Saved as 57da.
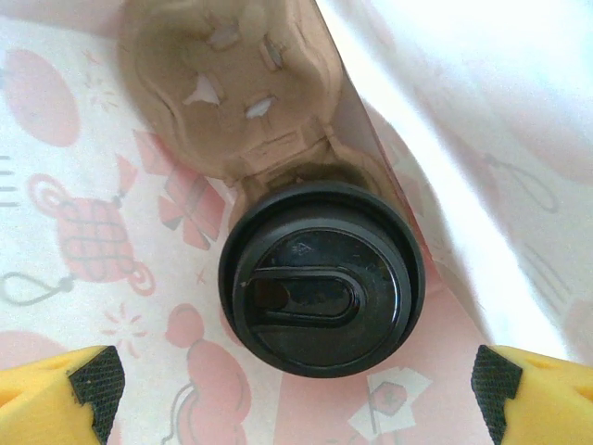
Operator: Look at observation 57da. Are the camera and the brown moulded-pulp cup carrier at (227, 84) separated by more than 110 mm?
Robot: Yes.
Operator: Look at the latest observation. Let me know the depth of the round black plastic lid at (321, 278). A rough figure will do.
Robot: About 140 mm.
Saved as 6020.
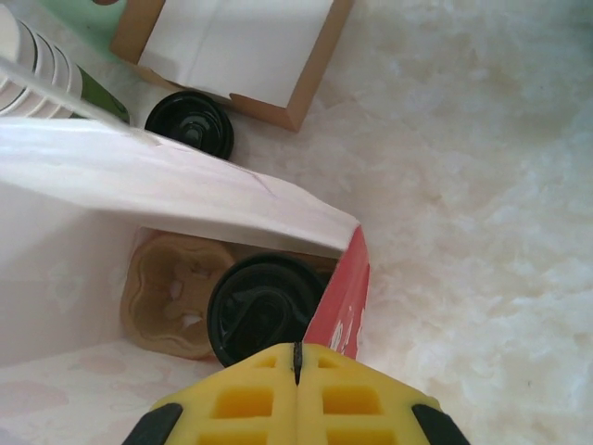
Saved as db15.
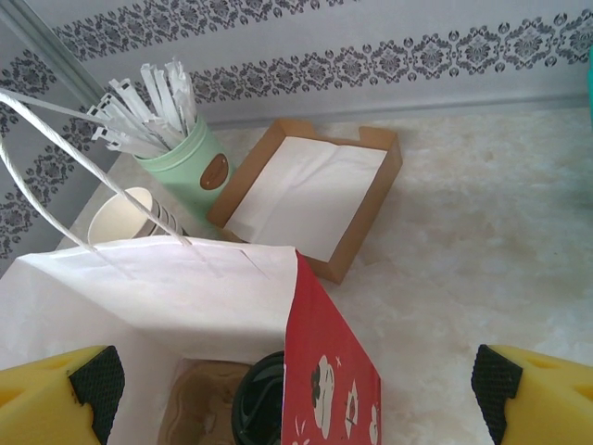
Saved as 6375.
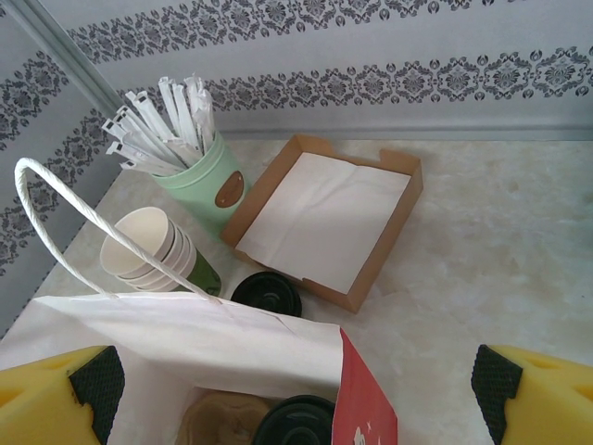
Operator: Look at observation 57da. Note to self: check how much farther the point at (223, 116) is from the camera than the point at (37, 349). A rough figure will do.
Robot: About 109 mm.
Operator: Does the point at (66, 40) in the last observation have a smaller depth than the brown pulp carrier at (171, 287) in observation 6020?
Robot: No.
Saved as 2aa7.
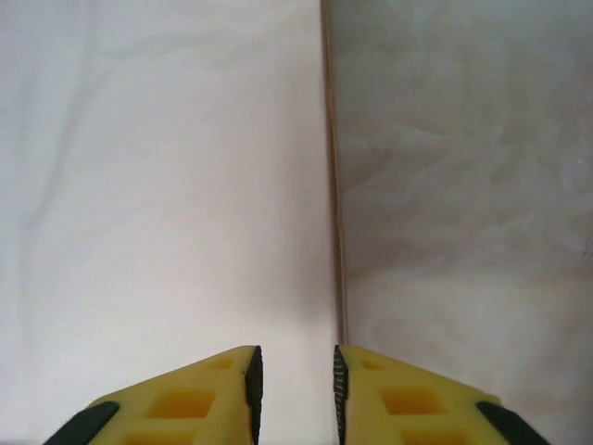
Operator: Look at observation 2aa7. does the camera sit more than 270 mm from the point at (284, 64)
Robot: No.
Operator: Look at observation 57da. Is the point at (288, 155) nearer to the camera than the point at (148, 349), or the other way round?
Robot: The point at (148, 349).
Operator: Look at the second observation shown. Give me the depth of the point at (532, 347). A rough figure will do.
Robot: About 312 mm.
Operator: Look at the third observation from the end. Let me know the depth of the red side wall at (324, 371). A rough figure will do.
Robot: About 199 mm.
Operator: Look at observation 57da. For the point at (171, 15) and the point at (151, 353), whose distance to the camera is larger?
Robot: The point at (171, 15).
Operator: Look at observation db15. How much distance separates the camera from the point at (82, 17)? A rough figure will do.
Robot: About 640 mm.
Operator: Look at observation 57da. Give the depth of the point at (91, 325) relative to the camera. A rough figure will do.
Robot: About 126 mm.
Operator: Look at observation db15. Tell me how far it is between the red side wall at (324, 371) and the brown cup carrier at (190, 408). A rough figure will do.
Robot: About 255 mm.
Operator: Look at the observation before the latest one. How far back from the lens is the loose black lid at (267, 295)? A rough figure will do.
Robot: About 465 mm.
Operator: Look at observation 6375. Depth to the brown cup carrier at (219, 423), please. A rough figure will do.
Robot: About 388 mm.
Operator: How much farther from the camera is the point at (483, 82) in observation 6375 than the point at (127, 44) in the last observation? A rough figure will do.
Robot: 327 mm.
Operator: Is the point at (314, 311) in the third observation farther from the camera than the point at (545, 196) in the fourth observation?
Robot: No.
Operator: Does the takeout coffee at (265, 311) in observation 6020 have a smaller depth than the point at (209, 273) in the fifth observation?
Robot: No.
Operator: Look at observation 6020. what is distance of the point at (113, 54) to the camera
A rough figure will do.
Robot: About 408 mm.
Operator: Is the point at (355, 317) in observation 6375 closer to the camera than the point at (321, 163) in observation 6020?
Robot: No.
